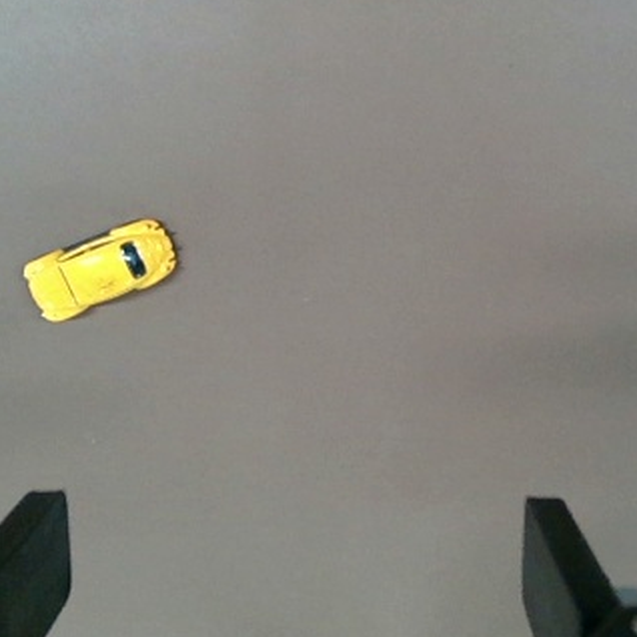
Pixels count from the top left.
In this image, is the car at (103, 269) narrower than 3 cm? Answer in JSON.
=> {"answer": false}
